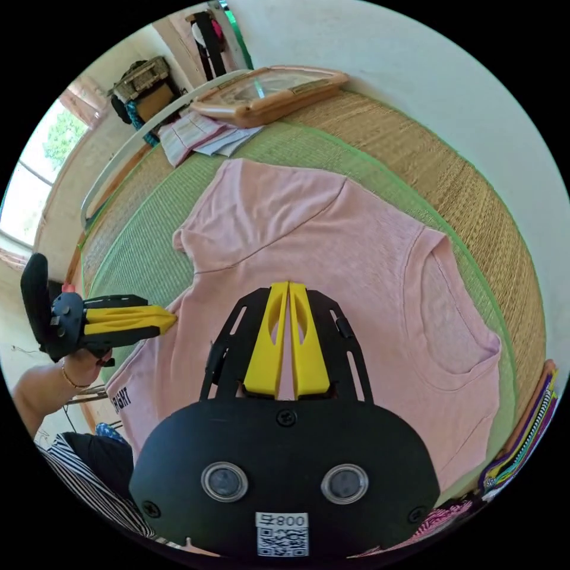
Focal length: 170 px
Query: What's the distance to the point at (374, 166) from the camera position? Measure in mm. Leave out the unit.
Result: 172
Query: How far would I have to move to get from the point at (402, 353) to the point at (235, 351) in a straight line? Measure in mm. Leave out the unit.
Result: 159
Query: Which is nearer to the camera, would you say: the point at (271, 380) or the point at (293, 253)?
Result: point at (271, 380)
Query: Does the camera see the point at (235, 351) from a shorter distance than the point at (402, 353)?
Result: Yes
Query: From where this photo was taken, how far away is the point at (331, 282)? Measure in mm. Leave out the unit.
Result: 156
Query: What depth would a depth sensor at the camera report for the point at (363, 180)? Measure in mm. Leave out the unit.
Result: 171
